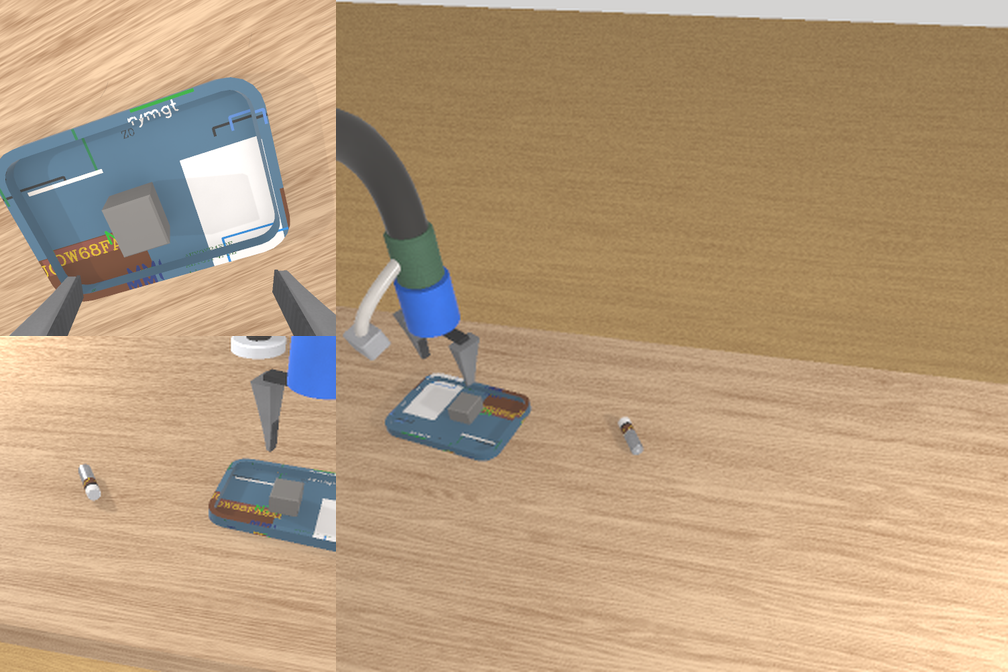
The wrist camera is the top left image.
Give the depth of the tray at (187, 170) relative to the camera. About 6 inches from the camera.
Say whether the point at (240, 35) is located less than 2.3 inches from the camera that shot this. No.
The block at (138, 220) and the point at (200, 215): which one is nearer to the camera? The block at (138, 220) is closest.
So is the point at (156, 275) further from the camera than 5 inches, would you say? Yes.
camera to the point at (320, 88) distance pls The point at (320, 88) sits about 5 inches away.
